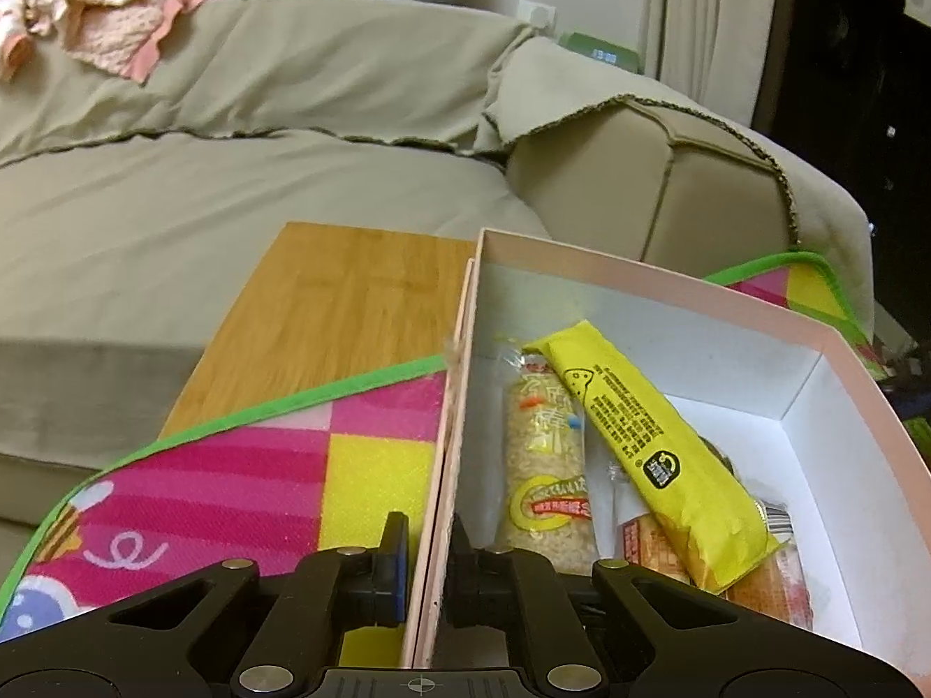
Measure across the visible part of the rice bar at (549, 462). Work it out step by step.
Real size ≈ 2.8 cm
Edges: (504, 459), (583, 465)
Size in the image = √((583 − 504)² + (465 − 459)²) = 79 px
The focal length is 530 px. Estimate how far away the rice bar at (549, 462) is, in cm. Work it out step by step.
Depth = focal length × real size / size in the image = 530 × 2.8 / 79 = 18.8 cm
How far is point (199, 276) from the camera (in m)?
0.45
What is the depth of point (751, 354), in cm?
22.4
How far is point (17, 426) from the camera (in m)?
0.45
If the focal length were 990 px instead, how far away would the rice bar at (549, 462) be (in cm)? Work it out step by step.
Depth = focal length × real size / size in the image = 990 × 2.8 / 79 = 35.1 cm
